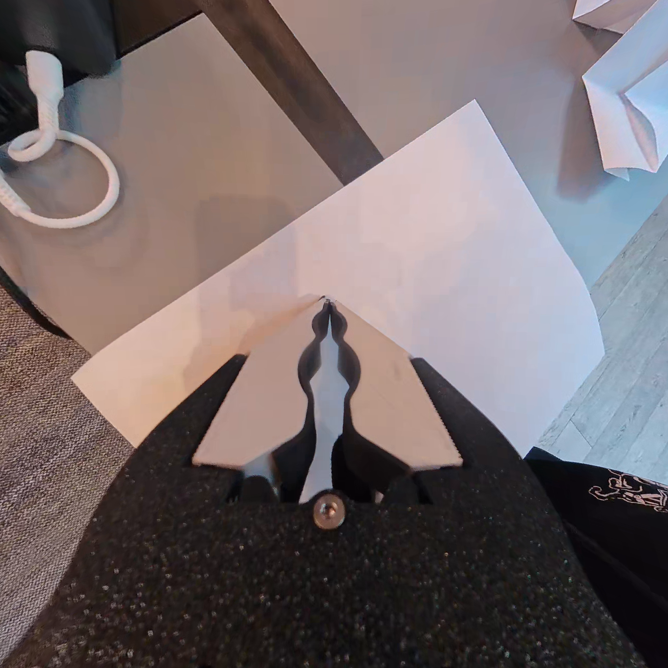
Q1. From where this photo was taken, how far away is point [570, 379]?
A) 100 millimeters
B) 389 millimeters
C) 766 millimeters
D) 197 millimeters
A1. D)

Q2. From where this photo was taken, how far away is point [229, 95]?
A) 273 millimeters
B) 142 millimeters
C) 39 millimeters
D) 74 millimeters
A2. B)

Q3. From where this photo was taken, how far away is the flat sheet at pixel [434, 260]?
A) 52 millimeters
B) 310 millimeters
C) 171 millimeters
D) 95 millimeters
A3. C)

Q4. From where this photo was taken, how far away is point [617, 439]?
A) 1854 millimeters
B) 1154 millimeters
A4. B)

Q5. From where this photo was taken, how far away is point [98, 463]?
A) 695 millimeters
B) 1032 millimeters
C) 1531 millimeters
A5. A)

